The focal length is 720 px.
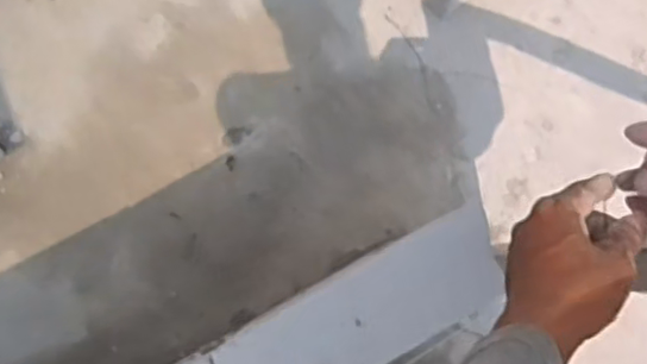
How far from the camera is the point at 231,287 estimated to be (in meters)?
1.246

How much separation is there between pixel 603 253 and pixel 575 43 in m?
0.909

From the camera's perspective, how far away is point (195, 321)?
124.8 centimetres

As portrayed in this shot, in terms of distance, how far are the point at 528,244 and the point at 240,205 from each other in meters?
0.835

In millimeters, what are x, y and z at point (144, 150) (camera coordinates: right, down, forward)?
(-312, -59, 1267)

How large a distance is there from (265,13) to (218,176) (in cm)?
30.9

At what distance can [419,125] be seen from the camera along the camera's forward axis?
49.65 inches

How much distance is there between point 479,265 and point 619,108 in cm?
78.3

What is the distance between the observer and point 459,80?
4.160 feet

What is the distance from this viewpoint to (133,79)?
1.276 m

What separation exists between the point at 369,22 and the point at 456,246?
0.771m

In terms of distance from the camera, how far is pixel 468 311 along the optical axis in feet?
1.917

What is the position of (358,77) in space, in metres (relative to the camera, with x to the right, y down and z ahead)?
(0.063, -0.189, 1.274)

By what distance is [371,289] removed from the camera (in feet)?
1.970

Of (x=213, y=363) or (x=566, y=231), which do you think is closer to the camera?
(x=566, y=231)

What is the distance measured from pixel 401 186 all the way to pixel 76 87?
1.968ft

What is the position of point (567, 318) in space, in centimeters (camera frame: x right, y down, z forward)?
(13.5, 7.3, 40.9)

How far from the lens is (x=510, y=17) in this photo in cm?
130.9

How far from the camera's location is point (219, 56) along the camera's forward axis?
1.278 m
